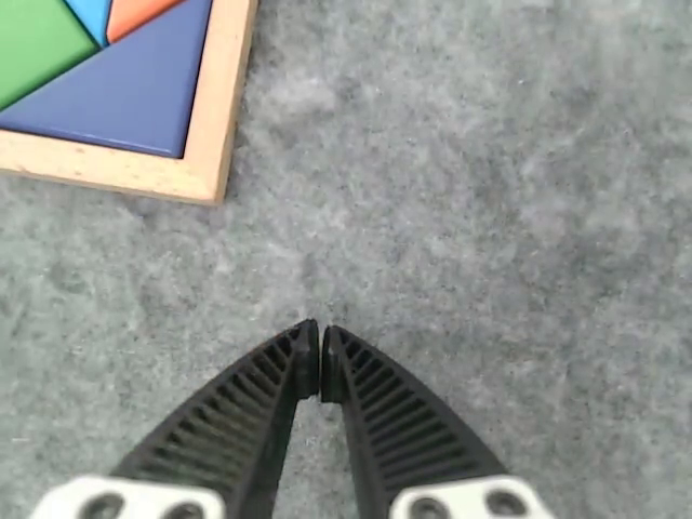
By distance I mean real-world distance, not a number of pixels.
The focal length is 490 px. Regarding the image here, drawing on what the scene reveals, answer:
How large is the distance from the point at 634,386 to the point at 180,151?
139 mm

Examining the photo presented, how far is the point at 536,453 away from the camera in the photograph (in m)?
0.132

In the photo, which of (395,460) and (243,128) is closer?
(395,460)

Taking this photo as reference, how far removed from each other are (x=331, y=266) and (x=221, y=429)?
0.056 meters

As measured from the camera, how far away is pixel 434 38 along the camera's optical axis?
14.2 cm

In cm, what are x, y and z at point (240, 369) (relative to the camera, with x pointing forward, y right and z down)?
(10.7, -2.2, 2.5)

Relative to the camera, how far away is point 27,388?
0.418ft

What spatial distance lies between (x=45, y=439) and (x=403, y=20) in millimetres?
150

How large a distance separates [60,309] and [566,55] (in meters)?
0.158

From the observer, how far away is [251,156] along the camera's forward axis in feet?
0.446

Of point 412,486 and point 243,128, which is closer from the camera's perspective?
point 412,486

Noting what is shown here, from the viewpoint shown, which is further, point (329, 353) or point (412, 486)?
point (329, 353)

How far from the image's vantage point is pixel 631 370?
0.444 ft

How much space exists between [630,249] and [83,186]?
152 mm

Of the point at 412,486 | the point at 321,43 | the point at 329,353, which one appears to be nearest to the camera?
the point at 412,486

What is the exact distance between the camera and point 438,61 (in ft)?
0.465

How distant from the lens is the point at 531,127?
14.1cm

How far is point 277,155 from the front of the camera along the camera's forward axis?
0.136m

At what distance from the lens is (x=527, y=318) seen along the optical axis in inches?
5.33

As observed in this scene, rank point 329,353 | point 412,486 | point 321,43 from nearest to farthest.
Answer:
point 412,486 < point 329,353 < point 321,43

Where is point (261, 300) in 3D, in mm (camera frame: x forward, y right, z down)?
(132, -22, 12)

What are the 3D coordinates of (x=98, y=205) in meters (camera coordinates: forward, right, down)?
(0.133, -0.065, -0.013)
